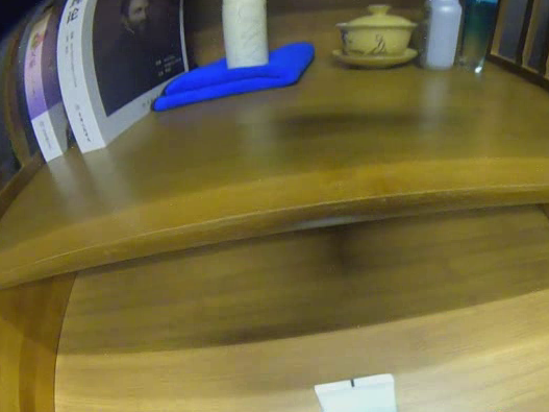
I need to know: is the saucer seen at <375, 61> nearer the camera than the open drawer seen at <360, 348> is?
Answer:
No.
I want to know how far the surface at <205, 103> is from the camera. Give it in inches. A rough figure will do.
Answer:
12 inches.
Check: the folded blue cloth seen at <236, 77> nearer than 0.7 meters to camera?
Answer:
Yes.
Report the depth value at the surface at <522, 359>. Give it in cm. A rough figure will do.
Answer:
14 centimeters.
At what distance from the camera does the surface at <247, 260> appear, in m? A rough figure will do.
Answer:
0.26 meters.
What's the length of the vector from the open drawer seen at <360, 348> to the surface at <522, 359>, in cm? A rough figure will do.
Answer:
10 centimeters.
